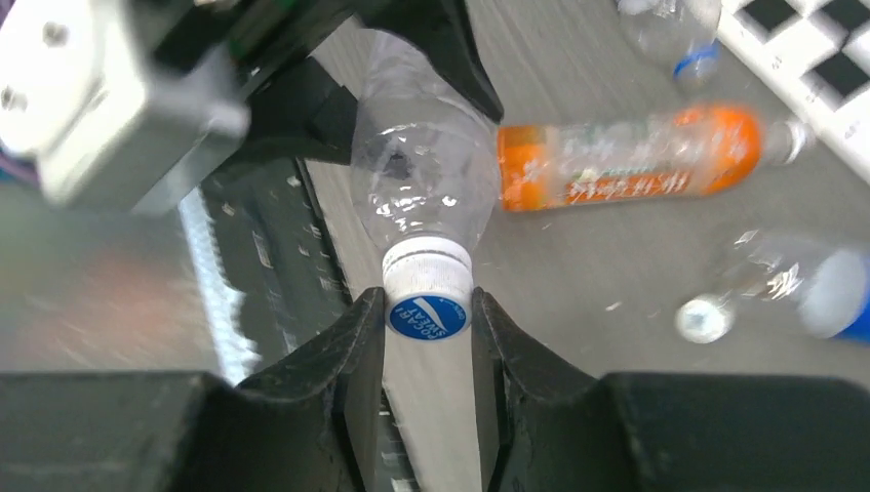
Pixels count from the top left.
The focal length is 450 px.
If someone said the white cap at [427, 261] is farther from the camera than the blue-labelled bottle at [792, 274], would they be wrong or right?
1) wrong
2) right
1)
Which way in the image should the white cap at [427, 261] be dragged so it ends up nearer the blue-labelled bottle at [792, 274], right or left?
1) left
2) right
2)
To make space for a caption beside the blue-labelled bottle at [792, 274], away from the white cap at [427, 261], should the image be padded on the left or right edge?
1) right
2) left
1)
